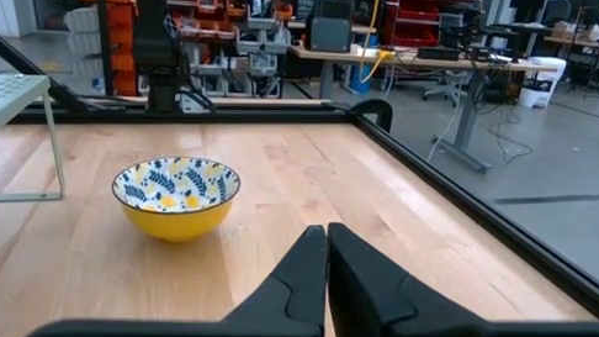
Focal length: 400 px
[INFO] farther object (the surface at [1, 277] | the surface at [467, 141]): the surface at [467, 141]
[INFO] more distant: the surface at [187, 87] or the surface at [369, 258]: the surface at [187, 87]
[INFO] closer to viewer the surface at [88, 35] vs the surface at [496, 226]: the surface at [496, 226]
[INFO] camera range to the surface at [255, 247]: 39.5 cm
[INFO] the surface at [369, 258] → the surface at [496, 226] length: 43.1 cm
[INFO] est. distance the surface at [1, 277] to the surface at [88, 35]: 264.3 cm
